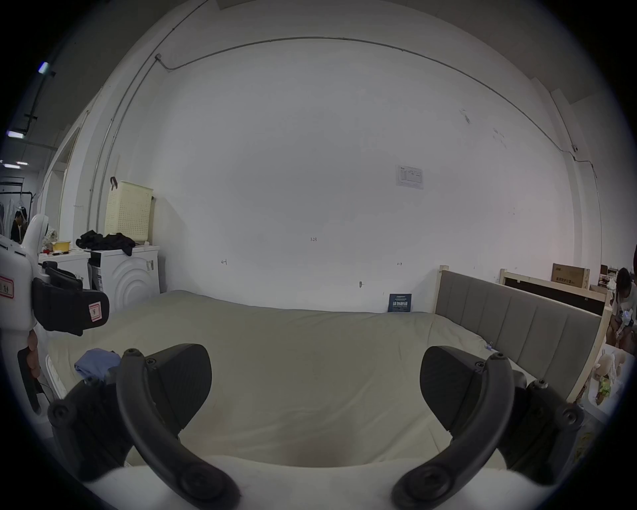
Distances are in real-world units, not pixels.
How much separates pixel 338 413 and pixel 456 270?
54.28 inches

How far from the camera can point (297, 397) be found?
44.2cm

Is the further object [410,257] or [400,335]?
[410,257]

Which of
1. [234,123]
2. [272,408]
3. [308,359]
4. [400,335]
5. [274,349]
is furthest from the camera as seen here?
[234,123]

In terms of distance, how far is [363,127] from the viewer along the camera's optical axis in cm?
118.5

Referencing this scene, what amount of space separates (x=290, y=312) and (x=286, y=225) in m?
0.57

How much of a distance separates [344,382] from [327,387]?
6.2 cm

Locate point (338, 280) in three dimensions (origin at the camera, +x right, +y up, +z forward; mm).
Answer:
(135, -171, 1255)

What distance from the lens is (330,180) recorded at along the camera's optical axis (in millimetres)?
1217

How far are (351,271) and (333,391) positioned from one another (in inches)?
33.51

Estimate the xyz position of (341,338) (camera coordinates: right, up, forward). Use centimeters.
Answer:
(10.6, -39.0, 82.2)

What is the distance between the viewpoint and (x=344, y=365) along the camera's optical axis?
61.6 centimetres

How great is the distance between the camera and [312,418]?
366mm

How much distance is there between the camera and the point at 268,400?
41.3 cm

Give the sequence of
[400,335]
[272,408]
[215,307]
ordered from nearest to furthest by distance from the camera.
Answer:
[272,408]
[400,335]
[215,307]

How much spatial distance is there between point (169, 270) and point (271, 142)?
1337 mm

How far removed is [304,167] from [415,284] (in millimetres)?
1144

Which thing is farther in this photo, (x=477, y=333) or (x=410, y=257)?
(x=410, y=257)

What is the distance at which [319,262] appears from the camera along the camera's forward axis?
125.0 centimetres

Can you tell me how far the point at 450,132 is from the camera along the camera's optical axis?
45.94 inches

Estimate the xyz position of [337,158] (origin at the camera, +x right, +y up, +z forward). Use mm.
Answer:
(132, 674, 1206)

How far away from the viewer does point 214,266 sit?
126.1cm

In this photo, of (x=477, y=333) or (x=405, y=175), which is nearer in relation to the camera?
(x=477, y=333)
